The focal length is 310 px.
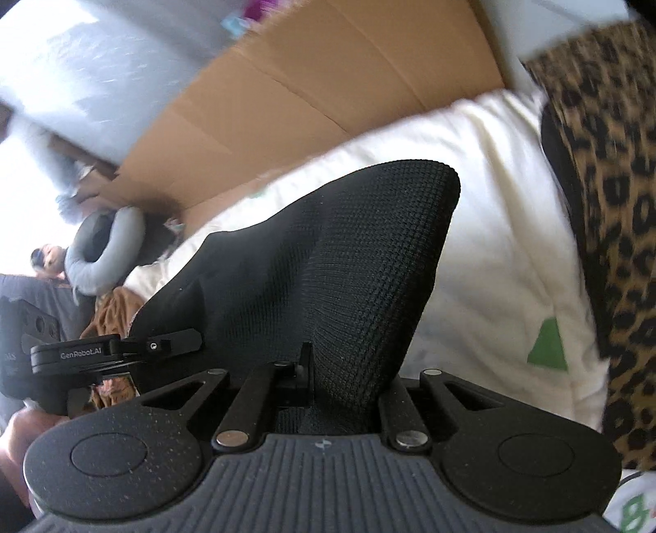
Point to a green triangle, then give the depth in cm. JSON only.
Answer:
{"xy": [550, 344], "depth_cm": 17.1}

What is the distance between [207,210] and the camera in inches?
25.21

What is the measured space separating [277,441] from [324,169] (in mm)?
387

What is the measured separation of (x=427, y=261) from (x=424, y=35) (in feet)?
0.884

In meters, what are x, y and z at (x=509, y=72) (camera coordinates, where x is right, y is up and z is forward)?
(0.204, 0.229, 0.231)

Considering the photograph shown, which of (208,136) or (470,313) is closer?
(470,313)

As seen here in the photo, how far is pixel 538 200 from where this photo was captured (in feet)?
0.668

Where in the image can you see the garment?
(349, 267)

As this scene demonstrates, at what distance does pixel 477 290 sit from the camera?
224 millimetres

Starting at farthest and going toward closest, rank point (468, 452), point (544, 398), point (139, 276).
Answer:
point (139, 276), point (544, 398), point (468, 452)

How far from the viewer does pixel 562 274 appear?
7.02 inches

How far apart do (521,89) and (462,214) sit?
0.182 meters

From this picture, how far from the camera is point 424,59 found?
0.803 feet

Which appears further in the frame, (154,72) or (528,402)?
(154,72)

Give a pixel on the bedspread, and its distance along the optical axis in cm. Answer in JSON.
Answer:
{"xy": [492, 229], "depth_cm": 22.4}

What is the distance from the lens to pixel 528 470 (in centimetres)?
4.0

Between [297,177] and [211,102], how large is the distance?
174 mm

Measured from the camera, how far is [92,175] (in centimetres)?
55.9

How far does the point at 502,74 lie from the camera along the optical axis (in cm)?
23.6

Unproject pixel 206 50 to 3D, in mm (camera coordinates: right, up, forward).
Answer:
(-188, 361, 350)
